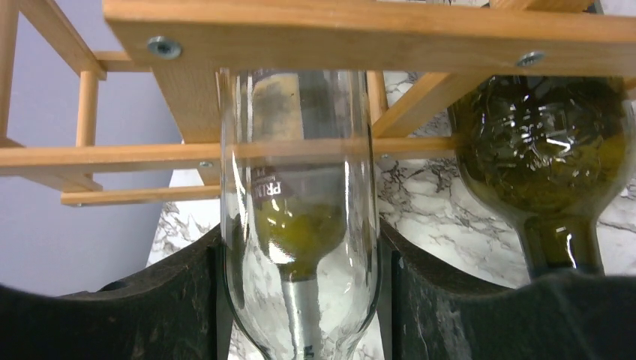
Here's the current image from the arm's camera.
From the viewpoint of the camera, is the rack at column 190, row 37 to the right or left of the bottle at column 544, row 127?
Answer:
left
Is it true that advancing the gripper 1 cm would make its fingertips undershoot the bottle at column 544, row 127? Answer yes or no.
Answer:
yes
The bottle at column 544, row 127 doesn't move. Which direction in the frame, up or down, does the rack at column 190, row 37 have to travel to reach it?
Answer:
down
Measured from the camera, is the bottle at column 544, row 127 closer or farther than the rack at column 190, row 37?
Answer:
farther
